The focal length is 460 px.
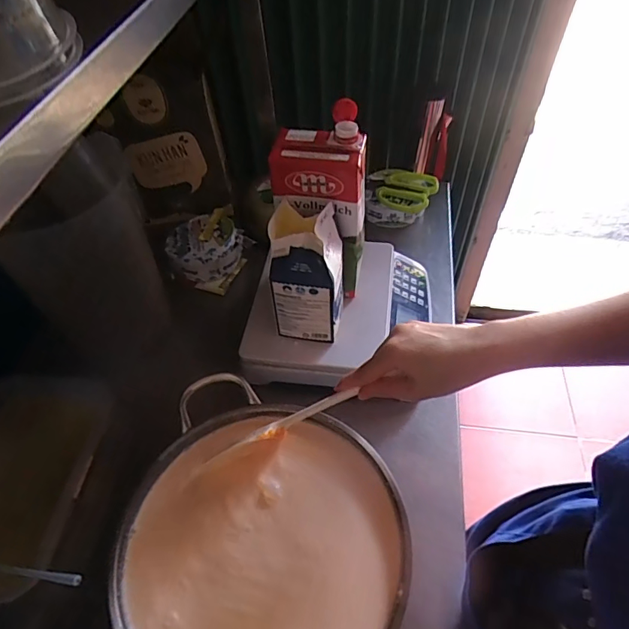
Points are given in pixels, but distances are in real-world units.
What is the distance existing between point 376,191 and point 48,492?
642 mm

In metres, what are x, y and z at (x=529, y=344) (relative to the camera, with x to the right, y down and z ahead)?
(0.183, 0.025, 0.393)

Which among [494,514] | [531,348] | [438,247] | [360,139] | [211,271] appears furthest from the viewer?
[438,247]

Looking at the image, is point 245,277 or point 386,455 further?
point 245,277

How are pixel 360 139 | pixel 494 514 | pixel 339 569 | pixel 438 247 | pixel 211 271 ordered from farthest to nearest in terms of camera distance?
pixel 438 247, pixel 211 271, pixel 494 514, pixel 360 139, pixel 339 569

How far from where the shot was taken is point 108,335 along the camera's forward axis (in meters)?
0.593

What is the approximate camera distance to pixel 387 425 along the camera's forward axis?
565 millimetres

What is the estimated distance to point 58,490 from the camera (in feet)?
1.777

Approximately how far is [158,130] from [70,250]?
0.862 feet

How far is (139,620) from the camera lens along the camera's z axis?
411mm

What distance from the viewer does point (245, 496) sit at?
0.481m

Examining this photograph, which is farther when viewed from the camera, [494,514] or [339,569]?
[494,514]

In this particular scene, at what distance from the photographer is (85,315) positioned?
1.885 feet

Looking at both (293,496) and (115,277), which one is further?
(115,277)

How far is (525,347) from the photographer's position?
0.393 m

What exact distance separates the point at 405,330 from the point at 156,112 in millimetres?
503

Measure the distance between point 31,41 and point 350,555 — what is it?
472 mm

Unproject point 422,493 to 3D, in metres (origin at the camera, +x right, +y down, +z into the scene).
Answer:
(0.119, 0.198, 0.512)

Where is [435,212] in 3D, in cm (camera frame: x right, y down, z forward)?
(22.0, -18.6, 84.4)

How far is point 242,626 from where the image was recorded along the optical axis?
41.3 cm

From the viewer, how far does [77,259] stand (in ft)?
1.791

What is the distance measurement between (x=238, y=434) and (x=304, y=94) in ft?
3.177

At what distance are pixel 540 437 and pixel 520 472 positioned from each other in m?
0.129
